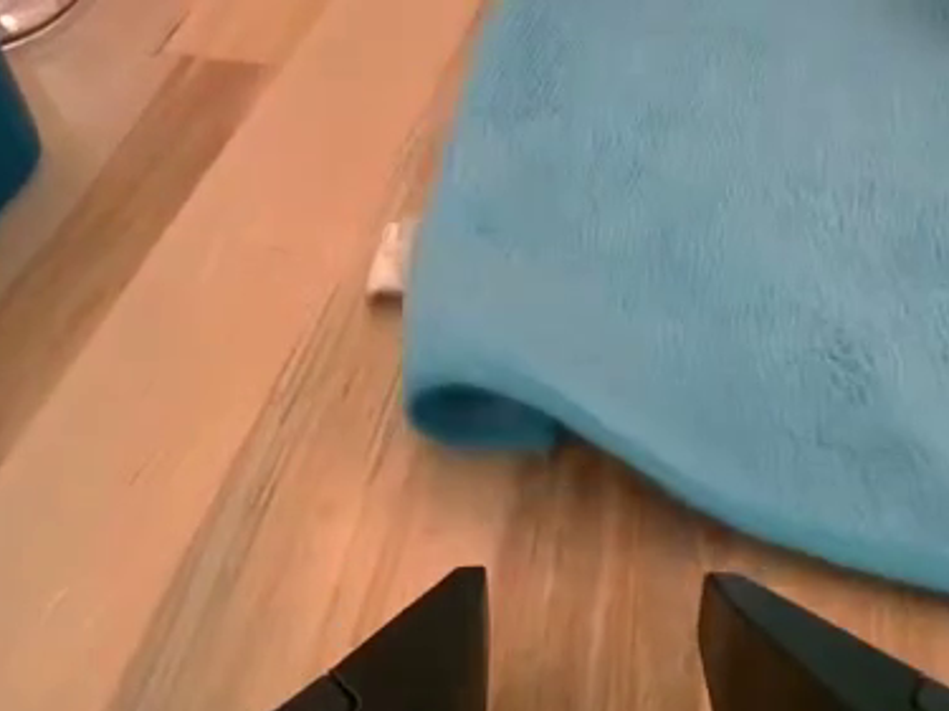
1. what correction lines the end effector up with the cyan cloth near <904, 277>? horizontal and vertical
Right by 6.6 cm and up by 3.4 cm.
2. Looking down the gripper's axis, how far ahead of the tips is the cyan cloth near <904, 277>?
7.2 cm.
